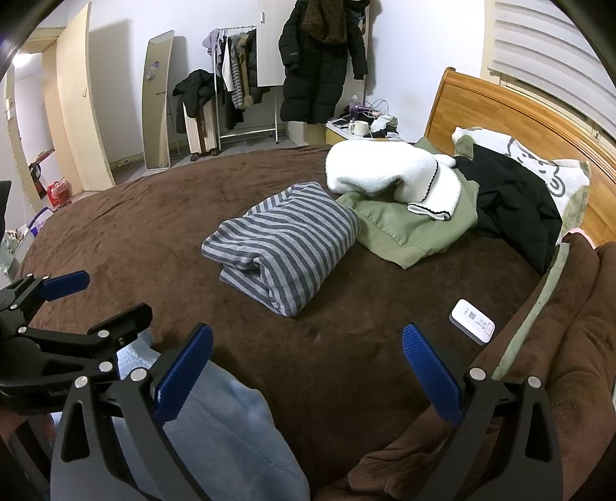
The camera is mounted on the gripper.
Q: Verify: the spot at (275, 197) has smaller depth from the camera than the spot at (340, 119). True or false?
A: True.
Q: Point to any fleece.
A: (216, 436)
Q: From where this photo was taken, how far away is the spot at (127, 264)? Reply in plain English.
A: 43.9 centimetres or so.
